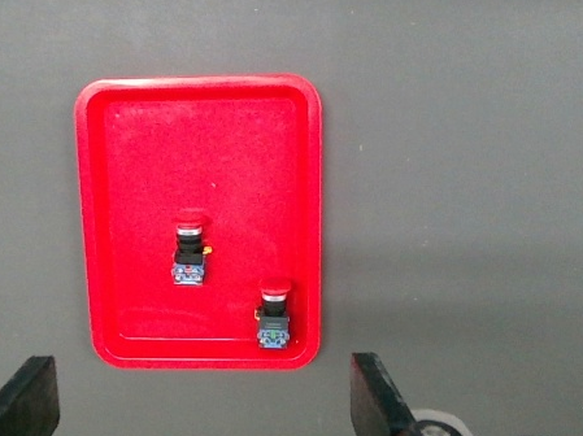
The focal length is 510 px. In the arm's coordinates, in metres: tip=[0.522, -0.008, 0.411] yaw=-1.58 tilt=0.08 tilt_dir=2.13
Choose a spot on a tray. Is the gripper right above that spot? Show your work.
Tray: pixel (130, 166)
Where the gripper would land: (254, 203)
Gap right in the image: about -0.140 m
Gap up in the image: about 0.045 m
Image right, in the arm's axes = (cos(yaw), sin(yaw)) = (cos(-1.58), sin(-1.58)) = (-0.009, -1.000)
Image up, in the arm's axes = (-sin(yaw), cos(yaw)) = (1.000, -0.009)
Move = gap right * image right + gap up * image up = -0.140 * (-0.009, -1.000) + 0.045 * (1.000, -0.009) = (0.046, 0.140) m
Target = tip + move = (0.522, -0.008) + (0.046, 0.140) = (0.568, 0.132) m
Length of the move = sqrt(0.046^2 + 0.140^2) = 0.147 m
Lined up (within 0.02 m)? 0.147 >= 0.02, so no
